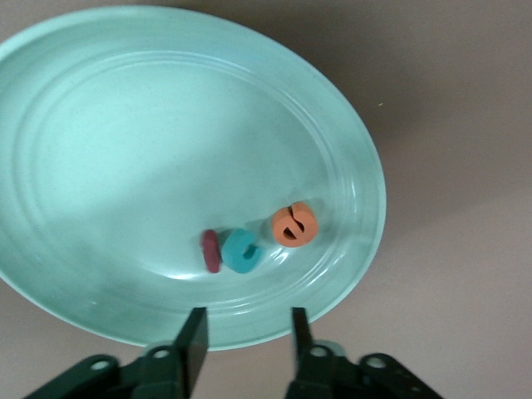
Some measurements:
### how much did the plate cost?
can't tell the plate's price from a photo.

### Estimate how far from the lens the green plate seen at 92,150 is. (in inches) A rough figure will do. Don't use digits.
six inches

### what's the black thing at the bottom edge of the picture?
a robot gripper

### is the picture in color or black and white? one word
color

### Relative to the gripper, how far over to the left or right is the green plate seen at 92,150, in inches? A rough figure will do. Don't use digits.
left three inches

